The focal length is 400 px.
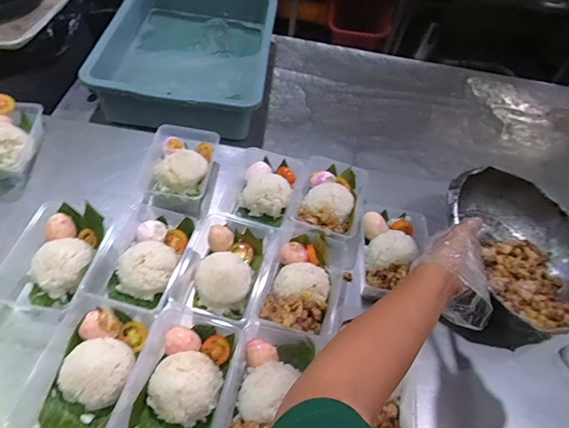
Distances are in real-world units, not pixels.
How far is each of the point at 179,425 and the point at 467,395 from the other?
1.337 feet

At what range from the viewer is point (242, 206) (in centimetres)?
73.6

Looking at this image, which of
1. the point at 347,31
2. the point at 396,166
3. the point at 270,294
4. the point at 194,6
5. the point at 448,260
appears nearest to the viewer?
the point at 448,260

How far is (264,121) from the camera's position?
40.43 inches

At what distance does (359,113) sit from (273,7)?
0.359 meters

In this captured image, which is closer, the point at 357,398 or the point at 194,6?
the point at 357,398

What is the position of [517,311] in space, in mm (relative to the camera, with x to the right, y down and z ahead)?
(347, 144, 600)

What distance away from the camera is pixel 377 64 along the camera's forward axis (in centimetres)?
127.6

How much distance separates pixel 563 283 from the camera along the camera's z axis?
69.5cm

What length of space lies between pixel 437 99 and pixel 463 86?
0.322 feet

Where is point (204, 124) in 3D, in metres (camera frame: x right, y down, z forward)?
(-0.183, -0.205, 0.917)

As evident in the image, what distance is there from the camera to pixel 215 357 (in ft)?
1.800

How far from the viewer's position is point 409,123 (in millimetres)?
1118

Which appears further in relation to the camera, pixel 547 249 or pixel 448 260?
pixel 547 249

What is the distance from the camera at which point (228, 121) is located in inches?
35.29

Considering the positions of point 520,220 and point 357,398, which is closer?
point 357,398

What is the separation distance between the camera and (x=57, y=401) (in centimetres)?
50.1

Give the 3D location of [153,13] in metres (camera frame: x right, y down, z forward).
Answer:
(-0.373, -0.570, 1.145)

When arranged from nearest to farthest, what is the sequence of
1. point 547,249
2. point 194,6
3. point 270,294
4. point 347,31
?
point 270,294
point 547,249
point 194,6
point 347,31

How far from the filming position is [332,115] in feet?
3.635

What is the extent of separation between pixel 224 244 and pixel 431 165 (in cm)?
63.4

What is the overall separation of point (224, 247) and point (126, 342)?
19.7cm

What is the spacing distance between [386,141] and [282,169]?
0.401 meters
